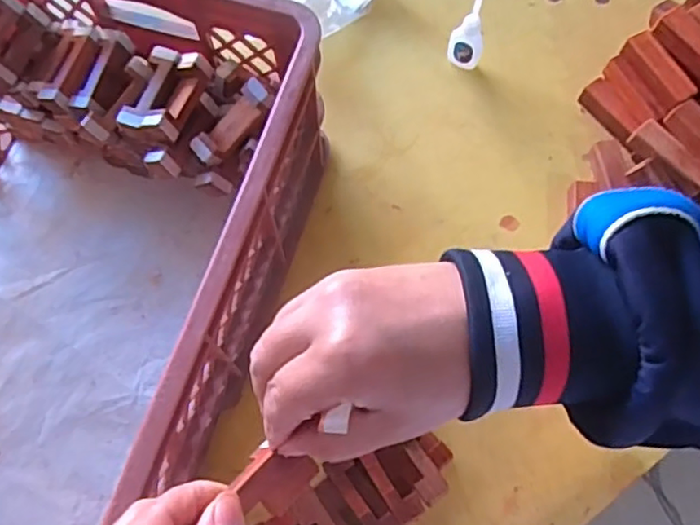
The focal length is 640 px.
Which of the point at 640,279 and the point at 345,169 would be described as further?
the point at 345,169

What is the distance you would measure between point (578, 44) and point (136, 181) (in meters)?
0.47

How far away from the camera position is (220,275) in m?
0.41

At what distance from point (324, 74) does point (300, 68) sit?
8.39 inches

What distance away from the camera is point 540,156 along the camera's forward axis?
63.9 cm

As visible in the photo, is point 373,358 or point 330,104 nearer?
point 373,358

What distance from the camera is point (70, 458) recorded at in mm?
535

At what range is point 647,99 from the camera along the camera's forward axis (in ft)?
1.99

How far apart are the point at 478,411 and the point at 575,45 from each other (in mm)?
552

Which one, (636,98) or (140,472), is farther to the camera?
(636,98)

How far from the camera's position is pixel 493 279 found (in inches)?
9.41

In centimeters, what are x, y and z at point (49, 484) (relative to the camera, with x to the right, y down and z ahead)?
(-25.4, 18.7, 52.7)

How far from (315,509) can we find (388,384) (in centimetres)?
31.3

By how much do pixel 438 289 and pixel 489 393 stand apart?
4.1 cm

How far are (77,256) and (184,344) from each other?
253 mm

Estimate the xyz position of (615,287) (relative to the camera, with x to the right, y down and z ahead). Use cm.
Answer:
(9.3, 0.9, 23.2)

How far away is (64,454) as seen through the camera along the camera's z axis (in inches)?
21.08

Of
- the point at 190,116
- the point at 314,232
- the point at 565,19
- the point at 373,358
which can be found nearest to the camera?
the point at 373,358

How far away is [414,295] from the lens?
234 millimetres

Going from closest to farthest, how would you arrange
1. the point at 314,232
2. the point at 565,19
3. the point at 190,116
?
the point at 190,116 → the point at 314,232 → the point at 565,19

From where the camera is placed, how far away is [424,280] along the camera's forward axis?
0.24 metres

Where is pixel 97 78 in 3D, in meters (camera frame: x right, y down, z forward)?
(-0.214, -0.155, 0.534)

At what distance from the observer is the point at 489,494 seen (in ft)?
1.76
